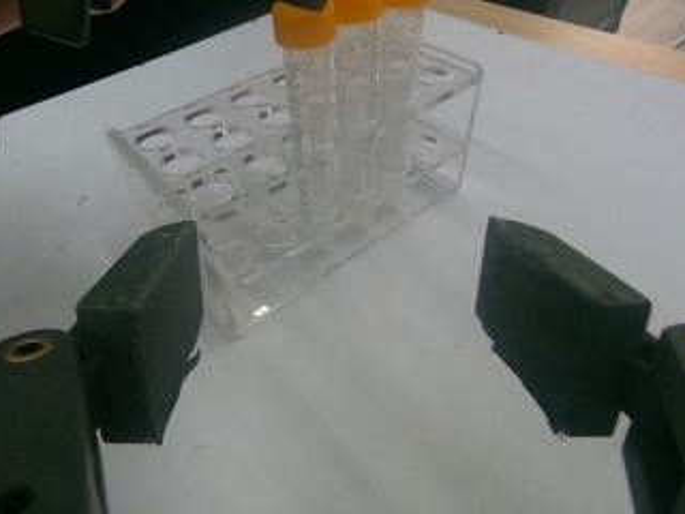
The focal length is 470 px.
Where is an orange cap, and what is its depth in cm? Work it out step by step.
Pixel: (302, 26)
Endpoints: (275, 25), (335, 25)
Apparent size = 335 - 275 = 60 px
Real size: about 1.9 cm
Depth = focal length * real size / apparent size = 470 * 1.9 / 60 = 14.9 cm
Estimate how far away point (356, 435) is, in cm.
17.5
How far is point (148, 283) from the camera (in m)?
0.075
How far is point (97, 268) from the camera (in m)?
0.245
